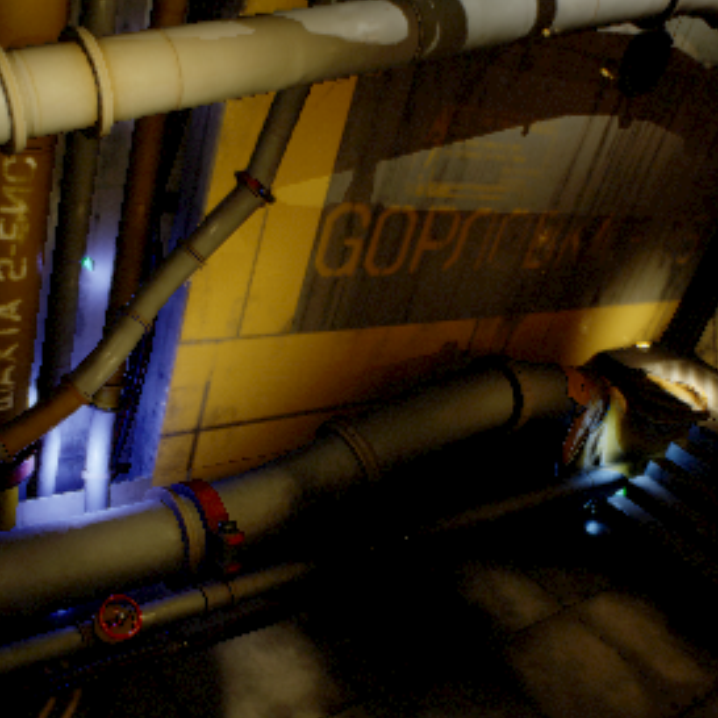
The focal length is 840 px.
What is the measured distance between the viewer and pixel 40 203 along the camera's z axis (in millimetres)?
6113

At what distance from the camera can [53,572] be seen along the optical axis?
661 centimetres

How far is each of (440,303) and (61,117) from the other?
5.95 metres

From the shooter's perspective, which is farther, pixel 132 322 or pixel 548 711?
pixel 548 711

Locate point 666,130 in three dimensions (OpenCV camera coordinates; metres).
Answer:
(3.93, -2.92, 11.33)

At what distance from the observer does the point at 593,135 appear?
10369 millimetres

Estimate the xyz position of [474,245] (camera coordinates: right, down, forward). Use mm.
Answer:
(1310, -1293, 9986)

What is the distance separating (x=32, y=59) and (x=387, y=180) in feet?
14.4

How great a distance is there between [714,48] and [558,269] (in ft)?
10.7

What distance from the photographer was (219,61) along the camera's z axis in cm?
536

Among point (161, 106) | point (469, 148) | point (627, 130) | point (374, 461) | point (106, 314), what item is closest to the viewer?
point (161, 106)

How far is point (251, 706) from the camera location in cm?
680

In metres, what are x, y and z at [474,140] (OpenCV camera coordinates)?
(1.18, -2.28, 9.09)

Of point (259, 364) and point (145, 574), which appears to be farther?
point (259, 364)

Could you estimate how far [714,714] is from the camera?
8397mm

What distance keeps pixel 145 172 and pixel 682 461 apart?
816 cm

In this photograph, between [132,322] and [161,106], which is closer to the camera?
[161,106]

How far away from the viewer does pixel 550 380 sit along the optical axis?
10523 mm

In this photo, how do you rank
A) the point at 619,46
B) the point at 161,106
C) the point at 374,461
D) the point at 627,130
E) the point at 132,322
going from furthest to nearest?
the point at 627,130
the point at 619,46
the point at 374,461
the point at 132,322
the point at 161,106

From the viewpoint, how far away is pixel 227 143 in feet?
23.4

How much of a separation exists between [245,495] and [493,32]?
14.9ft

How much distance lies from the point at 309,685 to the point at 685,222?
359 inches

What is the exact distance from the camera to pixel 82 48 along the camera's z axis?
4887mm
